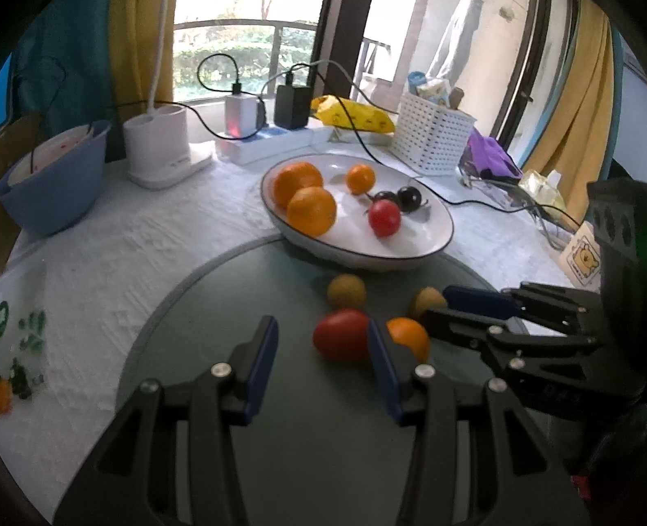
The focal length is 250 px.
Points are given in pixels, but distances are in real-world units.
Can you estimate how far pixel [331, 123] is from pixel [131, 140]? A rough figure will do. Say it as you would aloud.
Thirty centimetres.
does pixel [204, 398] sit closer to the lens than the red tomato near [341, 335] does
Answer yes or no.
Yes.
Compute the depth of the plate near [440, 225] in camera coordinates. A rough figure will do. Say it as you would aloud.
Twenty-one centimetres.
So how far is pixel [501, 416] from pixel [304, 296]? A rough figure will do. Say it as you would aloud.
Thirteen centimetres.
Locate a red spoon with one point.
Not in view.
